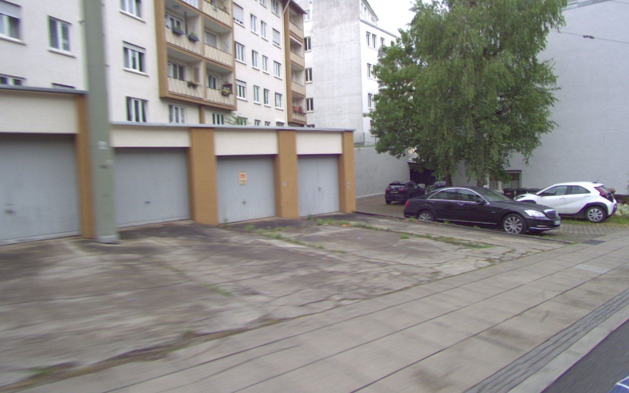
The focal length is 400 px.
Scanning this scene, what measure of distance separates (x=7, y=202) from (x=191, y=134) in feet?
16.3

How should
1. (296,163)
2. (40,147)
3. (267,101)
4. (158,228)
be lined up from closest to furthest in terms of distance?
(40,147) → (158,228) → (296,163) → (267,101)

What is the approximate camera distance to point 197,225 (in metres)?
10.7

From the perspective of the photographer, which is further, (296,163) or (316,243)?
(296,163)

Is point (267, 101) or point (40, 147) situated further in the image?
point (267, 101)

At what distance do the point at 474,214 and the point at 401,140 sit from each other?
33.6ft

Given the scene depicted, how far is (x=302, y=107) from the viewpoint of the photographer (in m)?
40.1

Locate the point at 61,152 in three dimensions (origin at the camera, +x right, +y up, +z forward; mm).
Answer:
(-5367, 902, 8392)

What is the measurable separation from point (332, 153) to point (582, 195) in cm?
994

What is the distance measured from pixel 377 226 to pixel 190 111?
17.3 metres

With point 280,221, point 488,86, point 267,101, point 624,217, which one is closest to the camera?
point 280,221

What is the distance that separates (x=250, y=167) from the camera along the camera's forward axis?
13.5 metres

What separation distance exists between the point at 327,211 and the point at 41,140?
10.0 metres

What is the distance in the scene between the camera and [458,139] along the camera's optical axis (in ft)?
62.2

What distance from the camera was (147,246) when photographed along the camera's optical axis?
7748mm

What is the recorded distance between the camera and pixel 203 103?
2557cm

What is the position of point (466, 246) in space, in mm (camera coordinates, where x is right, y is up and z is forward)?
(3231, -1019, 8649)

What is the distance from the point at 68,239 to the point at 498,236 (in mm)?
9919

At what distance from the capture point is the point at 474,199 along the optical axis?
12.9 m

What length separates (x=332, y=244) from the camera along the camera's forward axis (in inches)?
353

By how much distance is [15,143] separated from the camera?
7.88 m

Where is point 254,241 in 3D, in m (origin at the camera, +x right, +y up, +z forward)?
(-1.29, -0.94, 8.65)

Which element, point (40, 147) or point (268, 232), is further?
point (268, 232)
